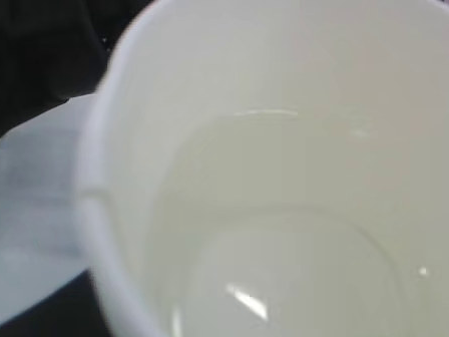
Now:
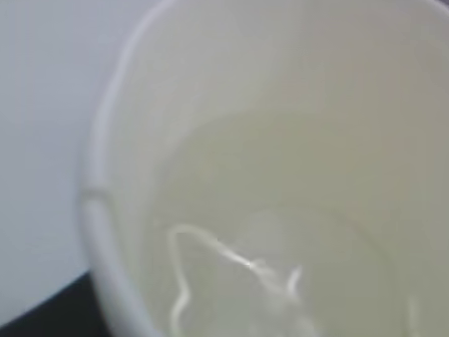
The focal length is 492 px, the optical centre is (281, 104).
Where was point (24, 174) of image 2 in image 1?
out of view
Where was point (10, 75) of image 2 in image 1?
out of view
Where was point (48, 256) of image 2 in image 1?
out of view
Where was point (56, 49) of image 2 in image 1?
out of view
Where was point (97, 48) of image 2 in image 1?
out of view
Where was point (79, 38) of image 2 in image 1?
out of view
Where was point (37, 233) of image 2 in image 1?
out of view
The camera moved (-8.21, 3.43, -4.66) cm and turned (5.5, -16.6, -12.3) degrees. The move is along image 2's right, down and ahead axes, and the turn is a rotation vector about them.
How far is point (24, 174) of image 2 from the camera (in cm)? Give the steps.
Match in image 1: out of view, so can't triangulate
Depth ≈ 25.2 cm
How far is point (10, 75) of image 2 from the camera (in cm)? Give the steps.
Match in image 1: out of view, so can't triangulate
Depth ≈ 32.7 cm
